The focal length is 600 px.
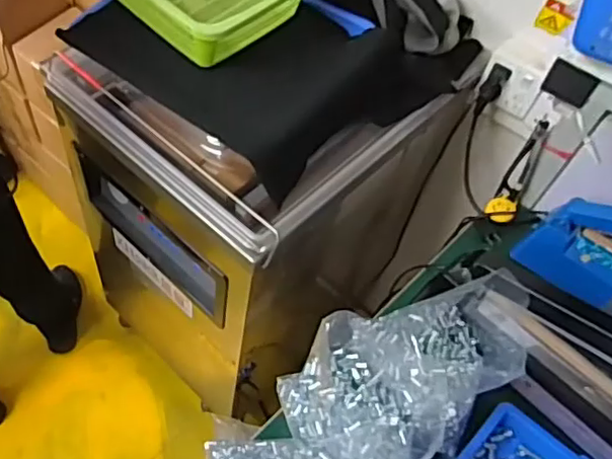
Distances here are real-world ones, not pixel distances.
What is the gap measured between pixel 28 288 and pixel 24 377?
12.34 inches

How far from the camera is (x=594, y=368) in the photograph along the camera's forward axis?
2.639 ft

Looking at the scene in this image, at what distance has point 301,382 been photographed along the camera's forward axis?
2.481ft

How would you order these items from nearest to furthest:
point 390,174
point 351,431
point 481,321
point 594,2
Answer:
point 594,2 → point 351,431 → point 481,321 → point 390,174

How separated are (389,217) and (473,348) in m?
0.472

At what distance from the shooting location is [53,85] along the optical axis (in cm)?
91.5

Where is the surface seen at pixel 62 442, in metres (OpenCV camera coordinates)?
(-0.603, 0.532, 1.388)

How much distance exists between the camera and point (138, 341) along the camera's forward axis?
1.548 meters

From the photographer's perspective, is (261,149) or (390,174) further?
(390,174)

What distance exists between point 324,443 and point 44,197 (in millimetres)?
1344

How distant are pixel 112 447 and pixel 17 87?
91.6cm

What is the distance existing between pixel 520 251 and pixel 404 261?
1.336 ft

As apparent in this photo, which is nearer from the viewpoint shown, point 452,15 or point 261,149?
point 261,149

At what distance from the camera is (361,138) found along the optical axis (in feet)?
3.058

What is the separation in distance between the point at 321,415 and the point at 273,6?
543mm

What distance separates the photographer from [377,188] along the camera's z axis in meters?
1.264

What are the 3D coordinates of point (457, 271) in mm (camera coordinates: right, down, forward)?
(182, 56, 841)

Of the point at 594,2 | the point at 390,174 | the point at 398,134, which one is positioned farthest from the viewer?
the point at 390,174

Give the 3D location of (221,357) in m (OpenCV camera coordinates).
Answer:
(-0.161, 0.239, 1.114)

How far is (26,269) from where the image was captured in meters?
1.269

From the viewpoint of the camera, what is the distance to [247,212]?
0.810 m

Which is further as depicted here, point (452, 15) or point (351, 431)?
point (452, 15)

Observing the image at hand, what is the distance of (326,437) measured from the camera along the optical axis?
0.737m
